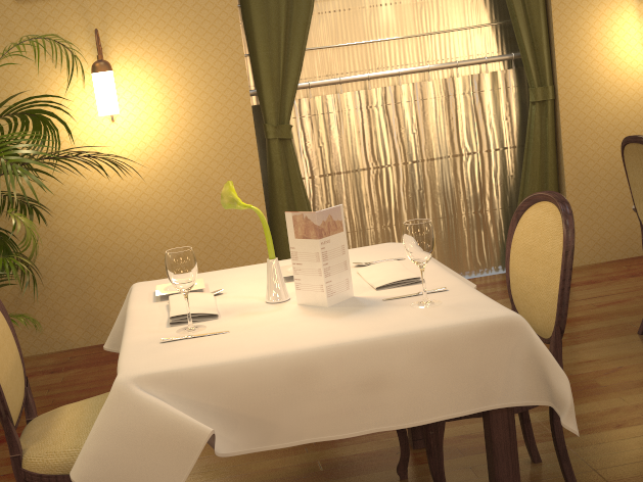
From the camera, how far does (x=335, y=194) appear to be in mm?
5578

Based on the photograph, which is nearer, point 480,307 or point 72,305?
point 480,307

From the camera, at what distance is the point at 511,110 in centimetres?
568

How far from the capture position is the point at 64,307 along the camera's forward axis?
17.1 feet

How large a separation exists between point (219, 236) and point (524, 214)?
2671 millimetres

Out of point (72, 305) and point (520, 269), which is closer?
point (520, 269)

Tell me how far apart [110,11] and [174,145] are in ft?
2.69

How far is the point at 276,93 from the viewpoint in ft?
17.2

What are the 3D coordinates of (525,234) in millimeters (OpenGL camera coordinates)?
(645, 21, -2904)

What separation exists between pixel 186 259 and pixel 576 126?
3.74 meters

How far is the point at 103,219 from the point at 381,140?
1.74m

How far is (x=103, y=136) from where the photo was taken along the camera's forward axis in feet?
16.7

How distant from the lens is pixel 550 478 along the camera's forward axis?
9.91 ft

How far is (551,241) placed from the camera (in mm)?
2728

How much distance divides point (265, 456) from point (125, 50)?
2.63 metres

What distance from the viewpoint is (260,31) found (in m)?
5.17

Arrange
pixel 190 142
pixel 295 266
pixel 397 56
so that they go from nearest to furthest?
pixel 295 266 < pixel 190 142 < pixel 397 56

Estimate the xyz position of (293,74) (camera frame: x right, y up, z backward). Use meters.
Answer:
(-0.16, 0.97, -5.25)

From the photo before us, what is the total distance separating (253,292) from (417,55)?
312 centimetres

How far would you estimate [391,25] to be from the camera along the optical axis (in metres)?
5.51

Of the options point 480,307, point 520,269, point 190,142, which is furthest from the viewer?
point 190,142

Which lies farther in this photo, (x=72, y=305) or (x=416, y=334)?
(x=72, y=305)

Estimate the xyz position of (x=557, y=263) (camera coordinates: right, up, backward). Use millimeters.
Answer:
(686, -67, -2679)
